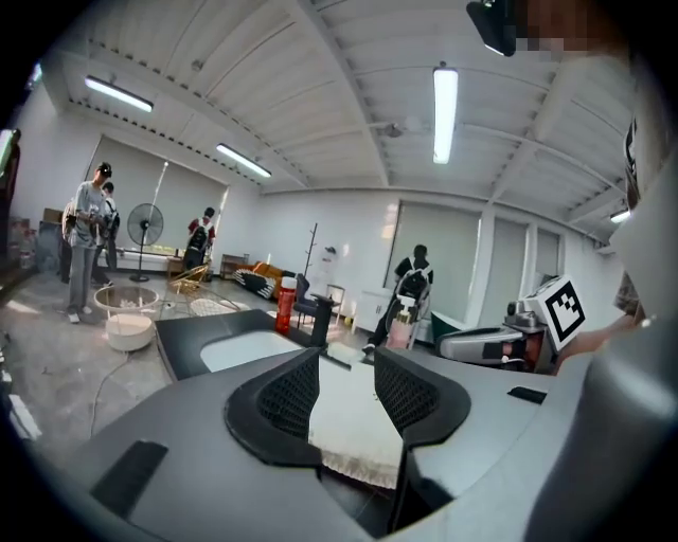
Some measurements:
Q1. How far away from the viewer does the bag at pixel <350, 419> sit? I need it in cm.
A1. 27.0 cm.

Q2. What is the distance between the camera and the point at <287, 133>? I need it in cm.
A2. 211.0 cm.

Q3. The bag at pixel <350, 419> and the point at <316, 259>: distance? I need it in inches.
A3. 131.3 in.

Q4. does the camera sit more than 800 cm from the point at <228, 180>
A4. Nope.

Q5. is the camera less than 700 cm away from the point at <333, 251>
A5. Yep.

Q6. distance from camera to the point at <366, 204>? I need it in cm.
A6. 325.0 cm.

